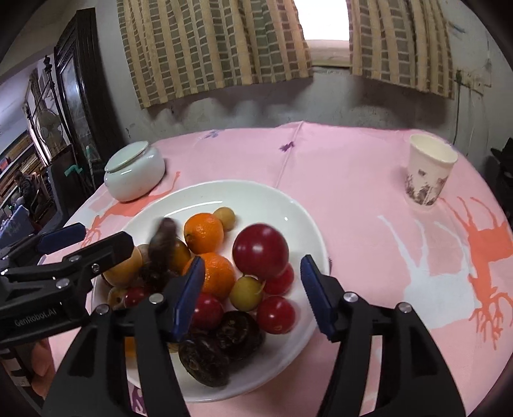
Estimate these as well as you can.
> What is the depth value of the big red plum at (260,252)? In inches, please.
5.1 in
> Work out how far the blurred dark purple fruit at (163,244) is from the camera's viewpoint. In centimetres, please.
14.2 cm
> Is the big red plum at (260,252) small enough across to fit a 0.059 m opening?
Yes
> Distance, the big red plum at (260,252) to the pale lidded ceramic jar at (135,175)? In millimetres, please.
301 mm
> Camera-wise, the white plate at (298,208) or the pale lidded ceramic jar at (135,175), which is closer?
The white plate
